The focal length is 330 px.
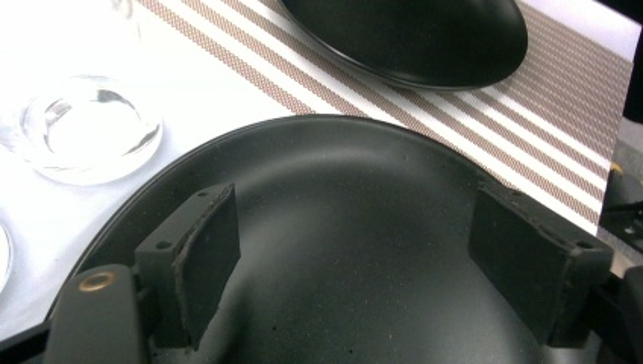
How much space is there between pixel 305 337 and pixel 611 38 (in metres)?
0.428

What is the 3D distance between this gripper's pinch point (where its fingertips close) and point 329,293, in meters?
0.050

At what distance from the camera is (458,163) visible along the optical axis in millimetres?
168

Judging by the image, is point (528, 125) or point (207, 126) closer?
point (207, 126)

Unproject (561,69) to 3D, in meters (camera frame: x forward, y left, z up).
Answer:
(0.296, -0.217, 0.103)

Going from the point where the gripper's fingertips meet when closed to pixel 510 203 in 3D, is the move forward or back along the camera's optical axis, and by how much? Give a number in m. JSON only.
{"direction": "back", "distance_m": 0.030}

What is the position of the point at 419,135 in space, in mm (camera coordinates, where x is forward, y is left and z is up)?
(170, -50, 24)

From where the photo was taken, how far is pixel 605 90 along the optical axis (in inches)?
11.57

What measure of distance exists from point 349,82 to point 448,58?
0.085 m

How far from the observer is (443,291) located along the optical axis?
15.2 centimetres

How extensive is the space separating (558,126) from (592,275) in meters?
0.240

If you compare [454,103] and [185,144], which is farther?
[454,103]

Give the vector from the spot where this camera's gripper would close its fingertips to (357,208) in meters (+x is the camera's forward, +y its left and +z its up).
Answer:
(0.050, -0.008, -0.006)

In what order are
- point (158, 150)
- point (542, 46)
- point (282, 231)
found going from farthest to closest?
point (542, 46)
point (158, 150)
point (282, 231)

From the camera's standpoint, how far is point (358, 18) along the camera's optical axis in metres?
0.254

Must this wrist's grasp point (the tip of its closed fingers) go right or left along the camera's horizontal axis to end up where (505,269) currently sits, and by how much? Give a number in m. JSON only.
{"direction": "right", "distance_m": 0.037}

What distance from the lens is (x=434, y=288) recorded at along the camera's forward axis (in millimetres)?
152

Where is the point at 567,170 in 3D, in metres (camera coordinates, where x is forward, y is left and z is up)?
(0.236, -0.178, 0.008)

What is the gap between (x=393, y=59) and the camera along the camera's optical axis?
23.7 centimetres

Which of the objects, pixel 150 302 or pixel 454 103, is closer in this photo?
pixel 150 302

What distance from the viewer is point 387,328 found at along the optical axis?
0.140 m

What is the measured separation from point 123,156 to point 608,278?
19.2 centimetres

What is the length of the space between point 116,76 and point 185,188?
10.6 cm

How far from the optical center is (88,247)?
11.4 cm

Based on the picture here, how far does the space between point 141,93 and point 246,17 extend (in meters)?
0.098

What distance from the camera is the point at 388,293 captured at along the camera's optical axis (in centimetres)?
14.7

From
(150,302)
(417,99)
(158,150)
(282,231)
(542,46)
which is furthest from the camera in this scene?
(542,46)
